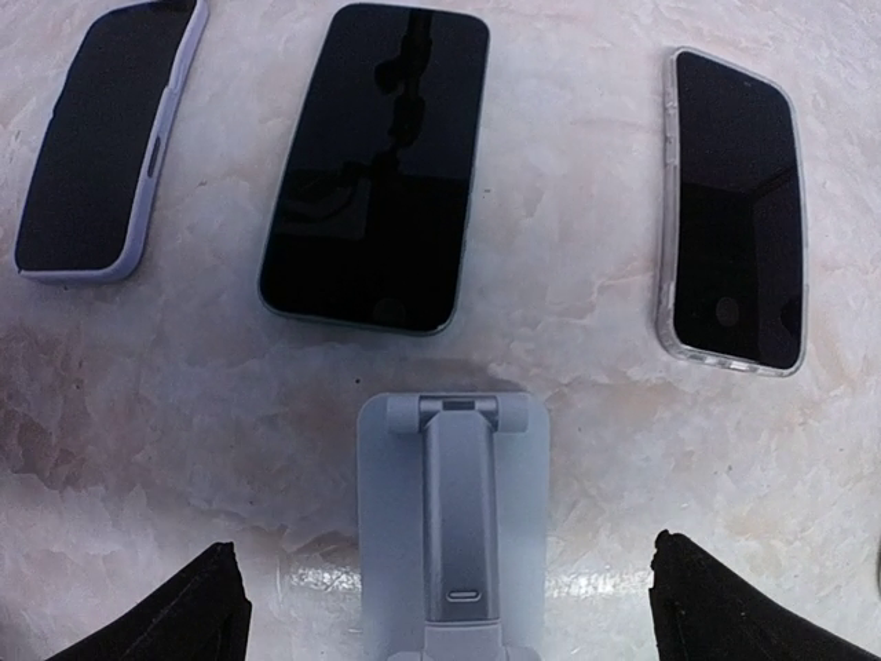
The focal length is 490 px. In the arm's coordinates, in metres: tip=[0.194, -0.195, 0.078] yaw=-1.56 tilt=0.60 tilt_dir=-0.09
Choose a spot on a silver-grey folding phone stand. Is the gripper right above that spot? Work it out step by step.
Silver-grey folding phone stand: pixel (454, 467)
Spot straight below the gripper: (437, 529)
Gap right in the picture ≈ 0.006 m
Gap up in the picture ≈ 0.017 m
Picture right, in the arm's axes = (cos(yaw), sin(yaw)) = (cos(-1.56), sin(-1.56)) = (0.011, -1.000)
Picture up, in the arm's axes = (-sin(yaw), cos(yaw)) = (1.000, 0.011)
Move = gap right · picture right + gap up · picture up = 0.006 · (0.011, -1.000) + 0.017 · (1.000, 0.011) = (0.017, -0.006) m
Goal = tip + move = (0.194, -0.195) + (0.017, -0.006) = (0.211, -0.201) m
Length of the move = √(0.017² + (-0.006)²) = 0.018 m
Lined up (within 0.02 m)? 0.018 < 0.02, so yes
